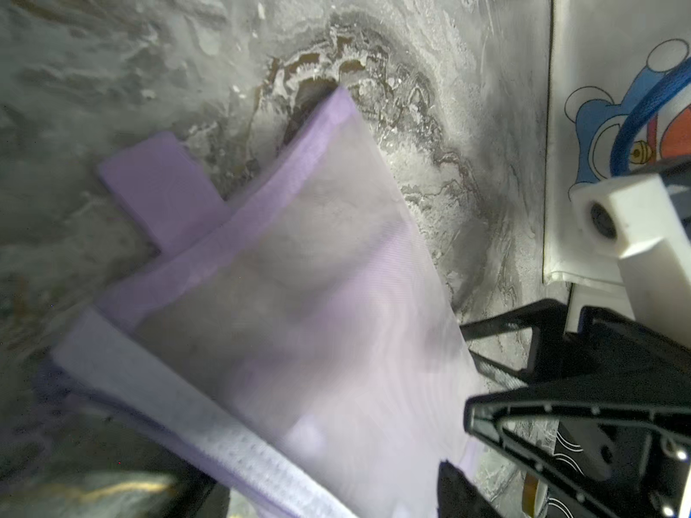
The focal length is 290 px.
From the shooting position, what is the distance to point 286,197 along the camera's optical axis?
0.097m

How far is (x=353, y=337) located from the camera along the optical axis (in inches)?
5.28

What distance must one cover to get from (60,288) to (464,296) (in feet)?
0.738

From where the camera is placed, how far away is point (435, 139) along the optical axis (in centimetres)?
14.9

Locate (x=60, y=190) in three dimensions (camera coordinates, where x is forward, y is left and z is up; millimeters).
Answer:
(59, 61, 14)

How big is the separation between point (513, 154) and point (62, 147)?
0.259 m

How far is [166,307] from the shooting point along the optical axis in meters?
0.080

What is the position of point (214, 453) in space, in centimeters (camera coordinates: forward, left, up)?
(9.6, 4.3, -5.9)

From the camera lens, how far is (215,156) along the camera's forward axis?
0.078m

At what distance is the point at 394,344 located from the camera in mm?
158

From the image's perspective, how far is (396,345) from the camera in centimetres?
15.9

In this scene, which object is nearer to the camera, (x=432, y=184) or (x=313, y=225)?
(x=313, y=225)

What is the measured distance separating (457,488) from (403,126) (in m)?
0.126

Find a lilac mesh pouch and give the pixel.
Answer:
[309,292]

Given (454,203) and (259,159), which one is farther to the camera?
(454,203)

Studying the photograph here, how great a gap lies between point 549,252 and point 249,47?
1.158ft

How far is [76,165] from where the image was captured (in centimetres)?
6.0

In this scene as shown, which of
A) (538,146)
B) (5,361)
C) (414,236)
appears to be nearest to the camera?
(5,361)
